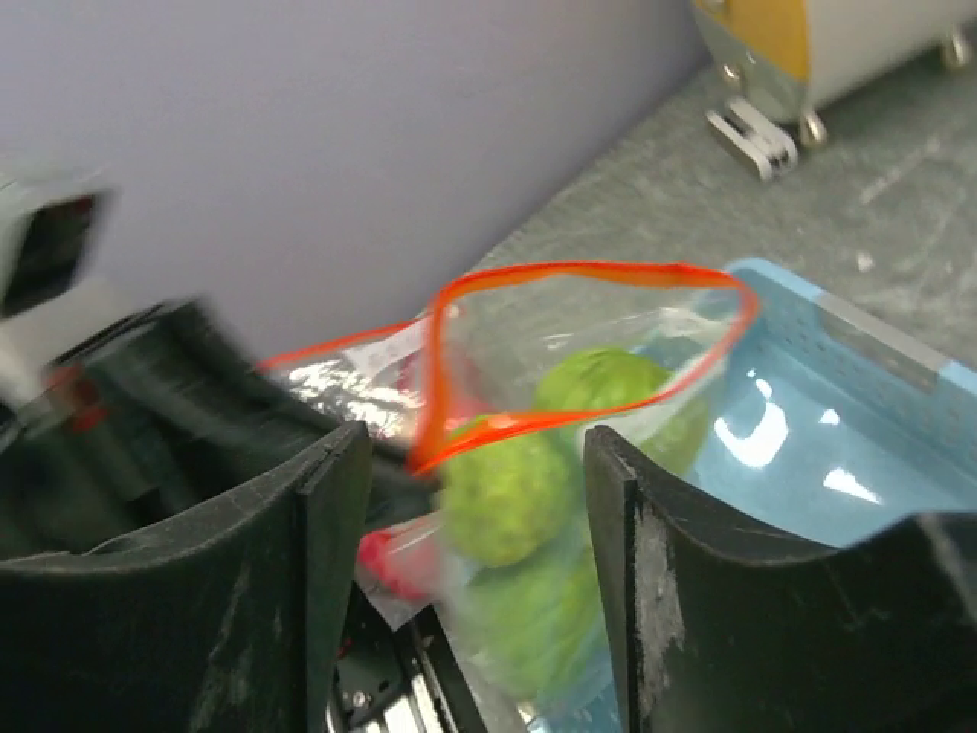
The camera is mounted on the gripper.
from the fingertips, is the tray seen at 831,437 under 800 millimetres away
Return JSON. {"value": true}
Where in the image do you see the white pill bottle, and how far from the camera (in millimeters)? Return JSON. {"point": null, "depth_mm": null}
